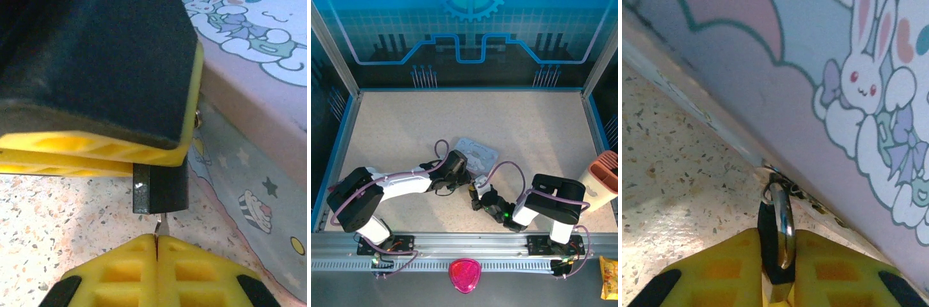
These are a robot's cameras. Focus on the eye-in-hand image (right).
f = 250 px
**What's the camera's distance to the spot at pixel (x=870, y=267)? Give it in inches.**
about 2.5 inches

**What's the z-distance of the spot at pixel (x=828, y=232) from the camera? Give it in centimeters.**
about 16.5 centimeters

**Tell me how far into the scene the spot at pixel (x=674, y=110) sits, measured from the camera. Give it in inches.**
about 4.0 inches

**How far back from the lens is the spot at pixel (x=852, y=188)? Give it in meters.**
about 0.063 meters

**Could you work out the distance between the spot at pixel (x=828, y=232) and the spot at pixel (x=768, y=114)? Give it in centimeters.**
about 13.6 centimeters

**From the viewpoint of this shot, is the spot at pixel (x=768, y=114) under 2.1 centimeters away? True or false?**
false

